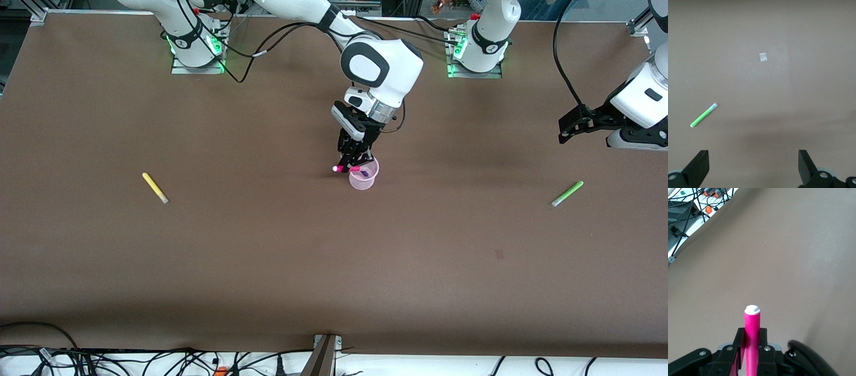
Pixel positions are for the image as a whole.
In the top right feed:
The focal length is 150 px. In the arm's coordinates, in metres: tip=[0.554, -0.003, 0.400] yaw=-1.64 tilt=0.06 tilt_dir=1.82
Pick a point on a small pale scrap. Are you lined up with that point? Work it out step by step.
Small pale scrap: pixel (763, 57)
Spot straight below the gripper: (766, 100)
Error right in the picture ≈ -0.010 m
Error up in the picture ≈ 0.160 m
Picture right, in the arm's axes = (cos(yaw), sin(yaw)) = (cos(-1.64), sin(-1.64)) = (-0.069, -0.998)
Picture up, in the arm's axes = (-sin(yaw), cos(yaw)) = (0.998, -0.069)
Move = error right · picture right + error up · picture up = -0.010 · (-0.069, -0.998) + 0.160 · (0.998, -0.069) = (0.160, -0.001) m
New position = tip + move = (0.554, -0.003) + (0.160, -0.001) = (0.714, -0.004) m
Length of the move = √(0.160² + (-0.001)²) = 0.160 m
Lined up (within 0.02 m)? 0.160 ≥ 0.02, so no
